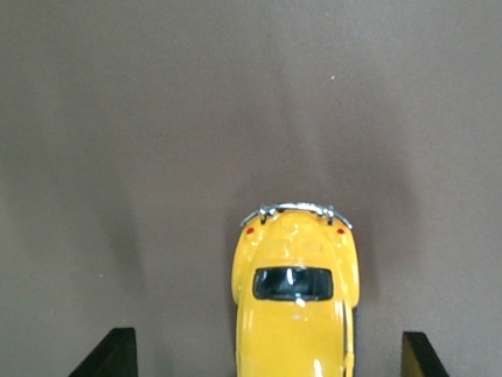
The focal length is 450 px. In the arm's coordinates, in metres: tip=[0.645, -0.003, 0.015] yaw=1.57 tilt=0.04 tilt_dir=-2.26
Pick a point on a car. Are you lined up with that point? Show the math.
Car: at (294, 346)
Spot straight below the gripper: (273, 341)
Error right in the picture ~ 0.009 m
Error up in the picture ~ 0.006 m
Picture right, in the arm's axes = (cos(yaw), sin(yaw)) = (cos(1.57), sin(1.57)) = (0.001, 1.000)
Picture up, in the arm's axes = (-sin(yaw), cos(yaw)) = (-1.000, 0.001)
Move = error right * picture right + error up * picture up = 0.009 * (0.001, 1.000) + 0.006 * (-1.000, 0.001) = (-0.006, 0.009) m
Target = tip + move = (0.645, -0.003) + (-0.006, 0.009) = (0.639, 0.006) m
Length of the move = sqrt((-0.006)**2 + 0.009**2) = 0.011 m
Lined up (within 0.02 m)? 0.011 < 0.02, so yes
